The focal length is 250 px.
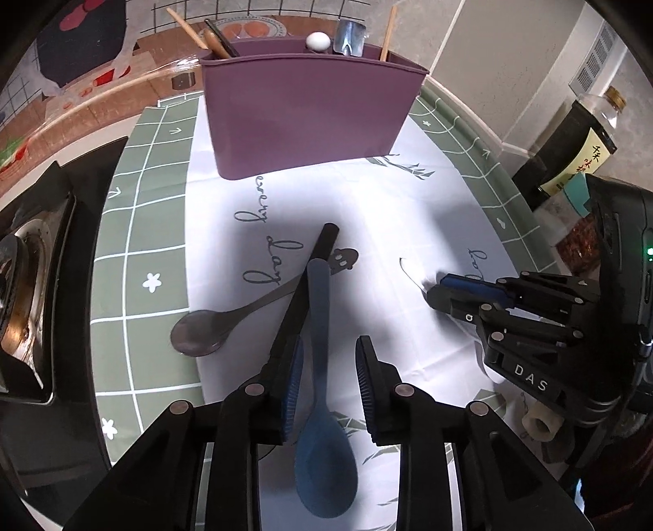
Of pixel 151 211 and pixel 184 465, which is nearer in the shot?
pixel 184 465

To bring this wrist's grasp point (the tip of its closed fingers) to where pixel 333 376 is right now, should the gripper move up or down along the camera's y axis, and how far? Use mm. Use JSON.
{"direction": "down", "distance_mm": 25}

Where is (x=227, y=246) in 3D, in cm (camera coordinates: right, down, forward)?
(-7.0, -2.1, 16.6)

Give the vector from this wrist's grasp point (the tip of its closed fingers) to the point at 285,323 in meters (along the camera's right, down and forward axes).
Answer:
(-0.025, -0.006, 0.020)

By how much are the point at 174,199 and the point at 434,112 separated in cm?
38.8

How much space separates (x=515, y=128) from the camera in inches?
8.63

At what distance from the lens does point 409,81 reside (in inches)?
6.25

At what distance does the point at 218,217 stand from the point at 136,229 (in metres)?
0.070

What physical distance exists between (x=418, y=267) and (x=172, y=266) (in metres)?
0.183

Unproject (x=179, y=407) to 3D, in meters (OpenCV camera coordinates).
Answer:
(-0.049, 0.044, 0.064)

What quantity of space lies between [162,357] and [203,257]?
0.238ft

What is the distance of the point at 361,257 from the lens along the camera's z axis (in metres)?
0.183

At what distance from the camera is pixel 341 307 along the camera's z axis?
16.3 cm

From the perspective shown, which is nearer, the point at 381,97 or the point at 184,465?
the point at 184,465

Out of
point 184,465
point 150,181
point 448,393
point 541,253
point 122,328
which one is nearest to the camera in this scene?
point 184,465

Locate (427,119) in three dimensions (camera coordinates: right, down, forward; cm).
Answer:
(15.8, -24.8, 31.8)

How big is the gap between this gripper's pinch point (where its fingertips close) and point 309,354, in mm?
22

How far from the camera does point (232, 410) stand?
0.216 feet

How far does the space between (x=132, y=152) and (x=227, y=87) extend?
15.8cm

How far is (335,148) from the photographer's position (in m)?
0.207

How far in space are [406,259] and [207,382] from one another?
0.542 feet

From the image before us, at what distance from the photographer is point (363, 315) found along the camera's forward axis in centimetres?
16.3

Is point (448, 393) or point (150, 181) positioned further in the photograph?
point (150, 181)

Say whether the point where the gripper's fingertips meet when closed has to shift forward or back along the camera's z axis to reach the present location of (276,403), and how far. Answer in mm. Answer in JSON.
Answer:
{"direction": "back", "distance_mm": 57}

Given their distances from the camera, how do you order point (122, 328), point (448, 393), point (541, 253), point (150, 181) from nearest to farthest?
point (122, 328) → point (448, 393) → point (150, 181) → point (541, 253)

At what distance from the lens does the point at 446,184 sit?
246 mm

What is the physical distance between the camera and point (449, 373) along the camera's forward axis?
155 millimetres
